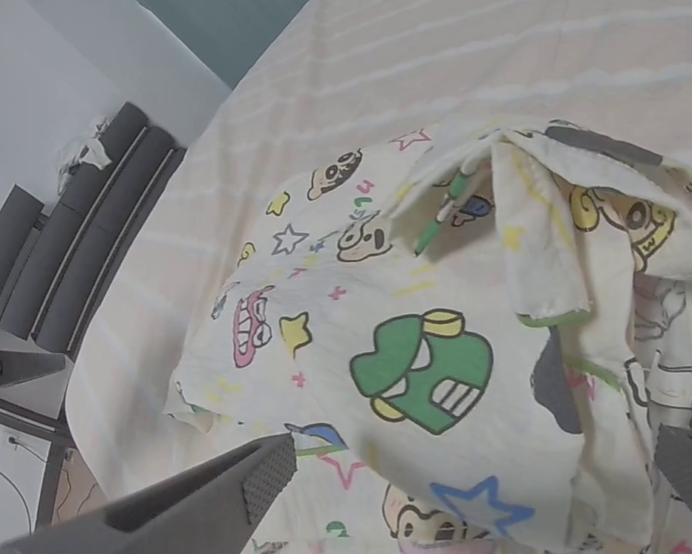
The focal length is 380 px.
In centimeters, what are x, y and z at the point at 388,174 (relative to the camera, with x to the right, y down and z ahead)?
(2.4, -6.0, 22.3)

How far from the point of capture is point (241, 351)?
0.667 feet

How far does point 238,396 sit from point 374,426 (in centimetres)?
9.6

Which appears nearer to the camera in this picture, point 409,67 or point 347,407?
point 347,407

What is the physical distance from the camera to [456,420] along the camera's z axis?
10.7 cm

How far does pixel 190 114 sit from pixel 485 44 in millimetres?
2089

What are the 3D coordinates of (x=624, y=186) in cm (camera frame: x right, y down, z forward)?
(7.1, -2.3, 8.0)

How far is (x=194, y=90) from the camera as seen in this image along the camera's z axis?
78.49 inches

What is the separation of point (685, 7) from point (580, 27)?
0.082 m

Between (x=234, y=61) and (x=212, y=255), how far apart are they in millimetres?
1982

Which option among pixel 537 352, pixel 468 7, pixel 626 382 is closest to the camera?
pixel 626 382

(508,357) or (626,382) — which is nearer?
(626,382)

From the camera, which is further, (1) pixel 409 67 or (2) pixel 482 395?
(1) pixel 409 67

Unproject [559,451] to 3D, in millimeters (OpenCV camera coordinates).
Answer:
(53, 47, 85)

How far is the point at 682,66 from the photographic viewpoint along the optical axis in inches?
5.77

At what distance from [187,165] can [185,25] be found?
1.643 metres

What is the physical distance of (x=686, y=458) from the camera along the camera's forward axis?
60mm

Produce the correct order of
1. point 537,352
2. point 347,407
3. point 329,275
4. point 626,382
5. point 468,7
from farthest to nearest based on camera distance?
point 468,7, point 329,275, point 347,407, point 537,352, point 626,382

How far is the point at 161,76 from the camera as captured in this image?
1.857 meters

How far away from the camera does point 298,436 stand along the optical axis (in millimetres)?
164

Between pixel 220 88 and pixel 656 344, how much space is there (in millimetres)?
2417

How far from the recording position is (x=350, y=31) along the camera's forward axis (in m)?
0.513

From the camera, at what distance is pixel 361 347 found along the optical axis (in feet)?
0.459
